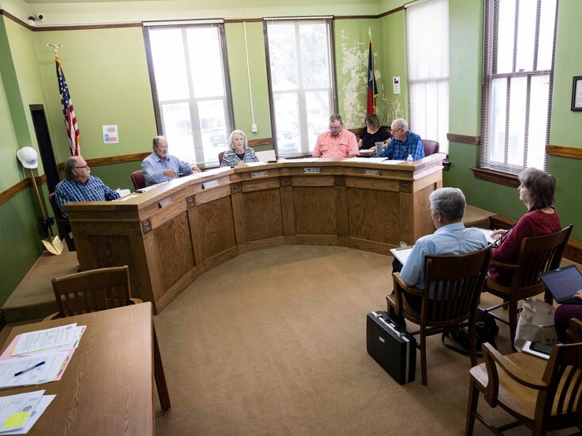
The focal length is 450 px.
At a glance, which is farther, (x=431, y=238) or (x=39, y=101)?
(x=39, y=101)

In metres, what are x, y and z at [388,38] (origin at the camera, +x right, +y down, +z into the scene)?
(1.58, -2.89, 7.17)

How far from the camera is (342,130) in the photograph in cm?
590

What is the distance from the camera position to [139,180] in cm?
534

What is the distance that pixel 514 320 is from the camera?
302 cm

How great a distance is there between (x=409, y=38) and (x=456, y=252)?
5.06 metres

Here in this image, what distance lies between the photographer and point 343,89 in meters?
7.40

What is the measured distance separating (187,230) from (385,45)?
191 inches

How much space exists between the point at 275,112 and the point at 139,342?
18.6 ft

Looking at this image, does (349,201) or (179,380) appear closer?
(179,380)

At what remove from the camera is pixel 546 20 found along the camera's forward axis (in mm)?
4438

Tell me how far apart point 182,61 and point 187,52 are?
0.15m

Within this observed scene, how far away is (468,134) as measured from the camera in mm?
5681

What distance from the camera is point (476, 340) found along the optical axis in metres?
3.01

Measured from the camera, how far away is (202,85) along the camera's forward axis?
682 centimetres

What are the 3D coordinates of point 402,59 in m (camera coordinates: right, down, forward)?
(1.73, -2.47, 6.91)

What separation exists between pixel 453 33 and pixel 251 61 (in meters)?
2.95

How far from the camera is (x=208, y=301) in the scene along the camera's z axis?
4128 millimetres

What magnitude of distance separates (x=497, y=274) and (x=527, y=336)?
50 cm

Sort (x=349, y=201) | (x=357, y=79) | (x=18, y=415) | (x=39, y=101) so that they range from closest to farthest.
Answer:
(x=18, y=415) → (x=349, y=201) → (x=39, y=101) → (x=357, y=79)

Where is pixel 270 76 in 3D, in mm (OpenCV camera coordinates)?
(-319, -2217, 7019)

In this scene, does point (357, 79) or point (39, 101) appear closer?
point (39, 101)

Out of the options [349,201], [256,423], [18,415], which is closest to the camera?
[18,415]
